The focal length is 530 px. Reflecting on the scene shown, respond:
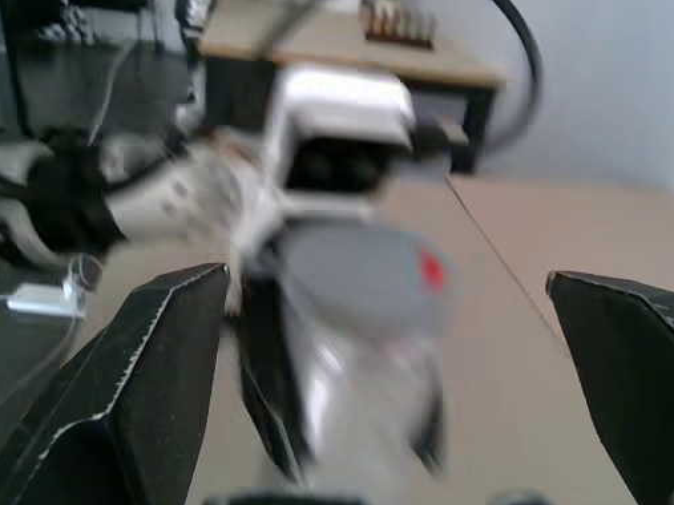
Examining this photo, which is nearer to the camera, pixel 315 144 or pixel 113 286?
pixel 315 144

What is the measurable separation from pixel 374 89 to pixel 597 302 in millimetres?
112

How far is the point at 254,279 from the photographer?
0.185m

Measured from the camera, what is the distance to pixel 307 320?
5.50 inches

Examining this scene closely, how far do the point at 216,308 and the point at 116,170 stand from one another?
20.6 centimetres

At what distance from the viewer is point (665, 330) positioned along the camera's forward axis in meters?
0.070

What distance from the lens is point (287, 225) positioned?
19.6cm

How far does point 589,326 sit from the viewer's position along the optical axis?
0.292 feet

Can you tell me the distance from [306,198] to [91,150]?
0.498ft

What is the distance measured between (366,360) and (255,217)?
0.099 m

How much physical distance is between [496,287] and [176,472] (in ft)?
1.572

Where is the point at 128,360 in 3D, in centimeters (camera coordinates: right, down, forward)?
(-2.5, 1.3, 6.5)

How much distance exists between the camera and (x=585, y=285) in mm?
90

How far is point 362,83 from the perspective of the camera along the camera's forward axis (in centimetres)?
17.5

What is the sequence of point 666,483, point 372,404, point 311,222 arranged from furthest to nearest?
point 311,222 → point 372,404 → point 666,483

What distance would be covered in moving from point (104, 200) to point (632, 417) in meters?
0.262

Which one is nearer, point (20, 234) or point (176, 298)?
point (176, 298)

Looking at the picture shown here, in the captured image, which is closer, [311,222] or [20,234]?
[311,222]

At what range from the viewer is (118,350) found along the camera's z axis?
66 mm

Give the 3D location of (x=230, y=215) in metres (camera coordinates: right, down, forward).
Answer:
(-0.054, -0.019, 0.270)

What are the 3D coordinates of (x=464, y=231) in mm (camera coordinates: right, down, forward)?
(148, -24, 605)

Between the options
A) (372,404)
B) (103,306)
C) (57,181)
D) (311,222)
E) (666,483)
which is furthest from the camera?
(103,306)

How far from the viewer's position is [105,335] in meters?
0.069
